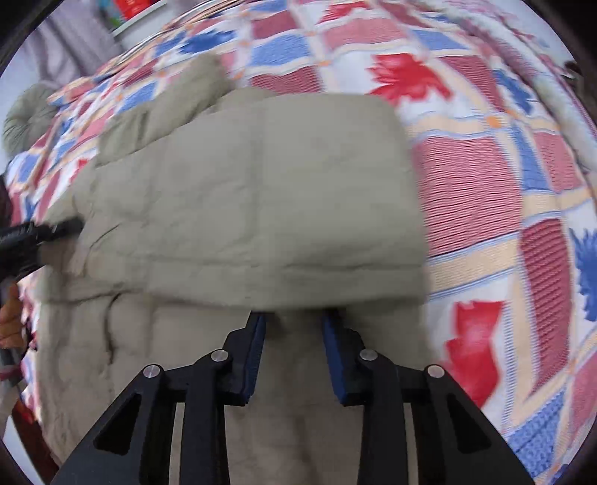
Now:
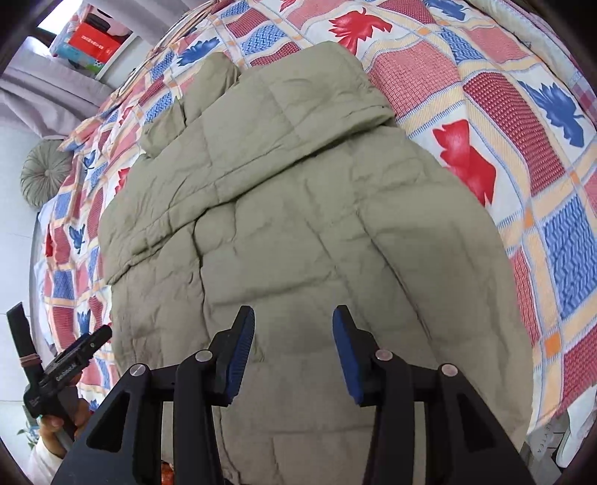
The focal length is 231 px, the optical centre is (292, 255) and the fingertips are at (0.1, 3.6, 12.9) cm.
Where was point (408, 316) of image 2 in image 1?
out of view
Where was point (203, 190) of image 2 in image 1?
[125, 258]
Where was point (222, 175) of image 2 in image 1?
[147, 255]
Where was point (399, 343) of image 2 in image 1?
out of view
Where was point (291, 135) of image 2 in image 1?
[249, 247]
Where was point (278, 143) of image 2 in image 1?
[225, 255]
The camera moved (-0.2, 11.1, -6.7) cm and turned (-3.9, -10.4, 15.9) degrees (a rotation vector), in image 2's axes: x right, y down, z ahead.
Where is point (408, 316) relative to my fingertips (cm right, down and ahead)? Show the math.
Match in image 1: out of view, so can't triangulate
Depth by eye ≈ 14.5 cm
Right of the camera ≈ 8.2 cm
Down from the camera ≈ 4.3 cm
Offset = (right, down, depth) - fingertips = (8.2, 4.3, 14.5) - (0.1, 3.6, 12.9) = (8.1, 0.7, 1.6) cm
Between the fingers? no
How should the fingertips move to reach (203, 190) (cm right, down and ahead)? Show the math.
Match in image 1: (125, 258)
Lens distortion: too large to triangulate
Depth by eye ≈ 23.9 cm
Right of the camera ≈ -10.0 cm
Down from the camera ≈ -7.4 cm
Offset = (right, down, depth) - fingertips = (-10.0, -7.4, 23.9) - (0.1, 3.6, 12.9) = (-10.1, -11.0, 11.0) cm
Between the fingers? no
